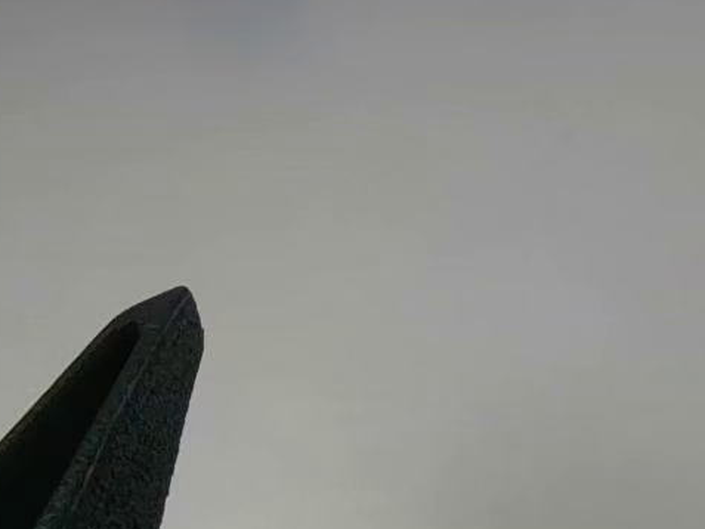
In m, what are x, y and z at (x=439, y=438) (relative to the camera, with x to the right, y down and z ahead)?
(0.025, 0.048, 0.263)

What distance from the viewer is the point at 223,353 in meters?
0.30

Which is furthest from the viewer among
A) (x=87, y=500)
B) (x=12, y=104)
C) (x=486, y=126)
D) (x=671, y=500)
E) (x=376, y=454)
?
(x=12, y=104)

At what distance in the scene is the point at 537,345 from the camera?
0.28 metres

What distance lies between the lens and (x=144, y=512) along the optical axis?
0.10m

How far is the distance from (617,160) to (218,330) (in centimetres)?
15.2

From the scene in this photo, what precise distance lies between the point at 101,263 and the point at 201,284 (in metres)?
0.04

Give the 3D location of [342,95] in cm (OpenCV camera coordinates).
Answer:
(-0.2, -6.8, 40.1)

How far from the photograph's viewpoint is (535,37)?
41.1 cm

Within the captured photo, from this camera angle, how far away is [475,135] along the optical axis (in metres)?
0.36

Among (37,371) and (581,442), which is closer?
(581,442)

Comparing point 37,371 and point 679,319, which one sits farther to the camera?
point 37,371

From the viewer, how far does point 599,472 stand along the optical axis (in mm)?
244

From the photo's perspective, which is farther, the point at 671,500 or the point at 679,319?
the point at 679,319

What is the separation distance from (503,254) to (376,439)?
0.269 ft

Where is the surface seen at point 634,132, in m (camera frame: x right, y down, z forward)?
(0.106, -0.050, 0.349)

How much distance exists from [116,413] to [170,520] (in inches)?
6.77

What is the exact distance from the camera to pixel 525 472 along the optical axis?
0.25m

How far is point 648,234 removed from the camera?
30.8cm

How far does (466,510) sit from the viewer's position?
0.800 ft

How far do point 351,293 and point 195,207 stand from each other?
0.261 feet

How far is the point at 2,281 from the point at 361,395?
0.14 meters

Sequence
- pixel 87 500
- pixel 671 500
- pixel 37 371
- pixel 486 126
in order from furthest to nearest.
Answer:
pixel 486 126, pixel 37 371, pixel 671 500, pixel 87 500
